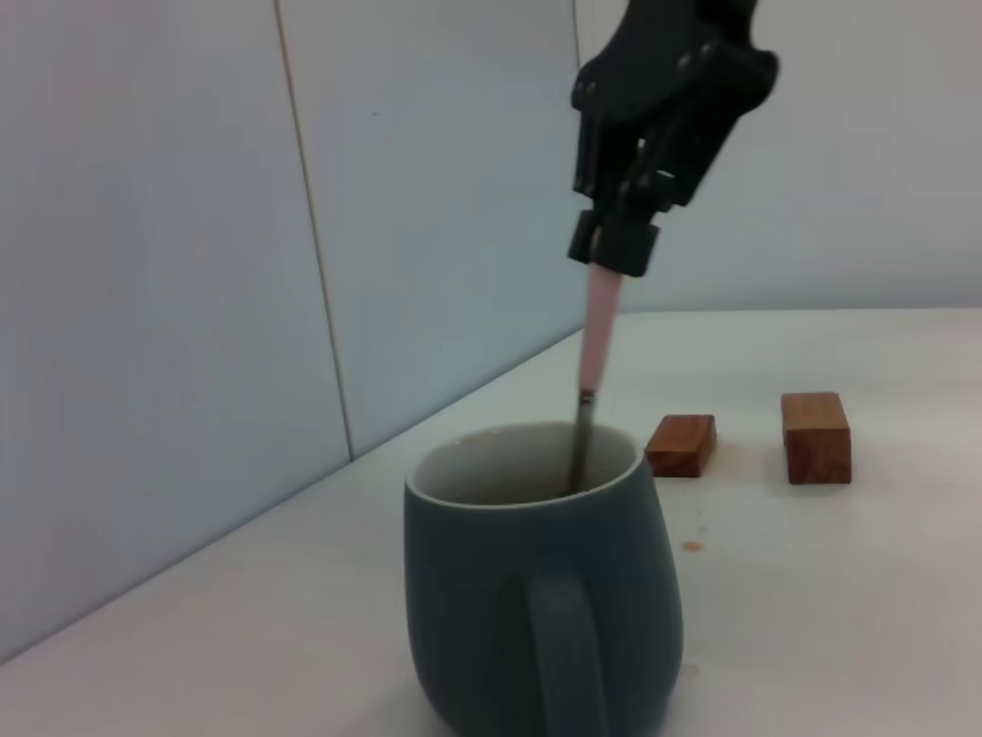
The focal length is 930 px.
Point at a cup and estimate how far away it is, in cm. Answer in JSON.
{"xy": [543, 610], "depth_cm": 24.8}
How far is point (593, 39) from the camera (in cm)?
84.6
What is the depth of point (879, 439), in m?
0.509
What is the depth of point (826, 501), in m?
0.444
